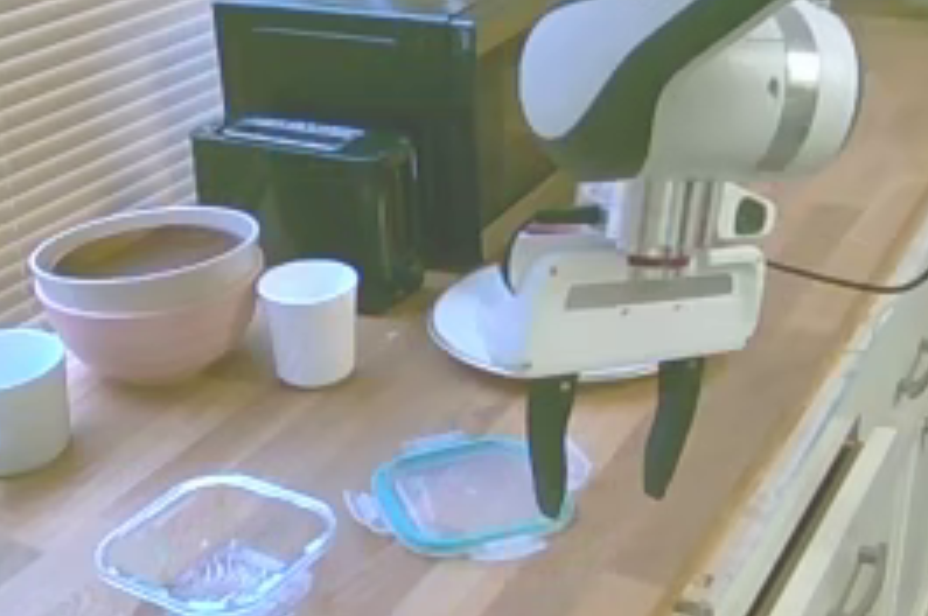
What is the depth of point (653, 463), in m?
0.896
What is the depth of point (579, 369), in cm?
80.8
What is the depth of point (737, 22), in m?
0.584
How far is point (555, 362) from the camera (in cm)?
79.4
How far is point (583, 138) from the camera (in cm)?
65.7
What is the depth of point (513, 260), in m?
0.774
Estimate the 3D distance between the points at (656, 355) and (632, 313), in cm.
3.9
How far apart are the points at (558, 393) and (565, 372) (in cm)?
1.6
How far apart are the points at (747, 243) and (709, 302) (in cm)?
4.3
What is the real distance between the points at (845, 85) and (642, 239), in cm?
14.6
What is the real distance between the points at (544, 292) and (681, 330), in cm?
11.9
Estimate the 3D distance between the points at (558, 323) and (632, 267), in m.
0.058
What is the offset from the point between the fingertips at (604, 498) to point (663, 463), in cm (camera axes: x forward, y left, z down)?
1.0, -4.0, -2.1
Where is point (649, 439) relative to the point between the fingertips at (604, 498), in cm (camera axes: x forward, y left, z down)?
1.8, -3.2, -3.7
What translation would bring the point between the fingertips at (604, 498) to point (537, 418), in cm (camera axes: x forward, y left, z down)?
-4.4, 4.7, -5.3
